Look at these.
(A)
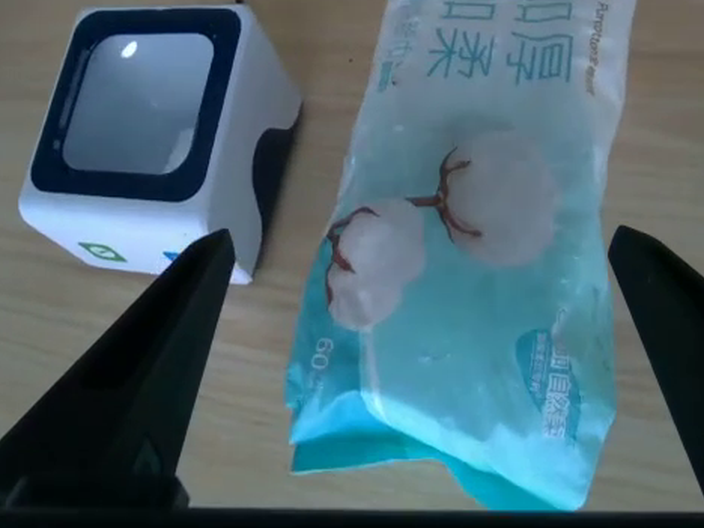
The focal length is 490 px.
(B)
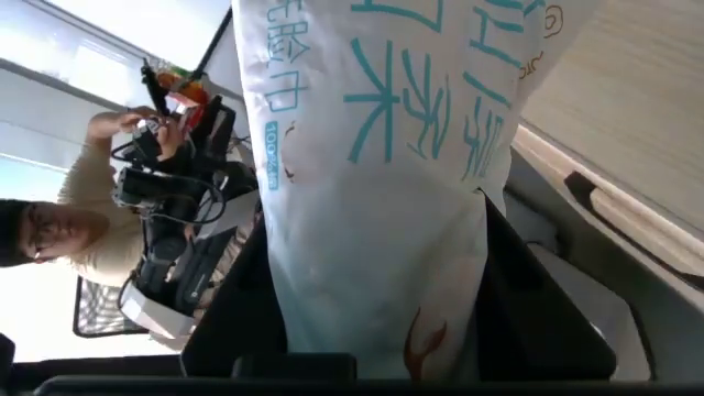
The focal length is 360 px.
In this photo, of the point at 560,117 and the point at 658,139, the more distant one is the point at 560,117.
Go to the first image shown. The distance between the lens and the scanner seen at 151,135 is 0.211 meters.
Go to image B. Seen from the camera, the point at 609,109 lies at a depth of 0.215 meters.
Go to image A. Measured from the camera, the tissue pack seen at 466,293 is 0.158 meters away.
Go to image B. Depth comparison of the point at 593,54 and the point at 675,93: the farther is the point at 593,54.
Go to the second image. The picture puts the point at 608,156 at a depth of 0.210 meters.
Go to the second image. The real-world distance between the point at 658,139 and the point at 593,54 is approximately 0.071 meters.
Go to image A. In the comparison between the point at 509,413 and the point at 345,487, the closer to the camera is the point at 509,413.
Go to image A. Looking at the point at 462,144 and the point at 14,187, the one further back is the point at 14,187.
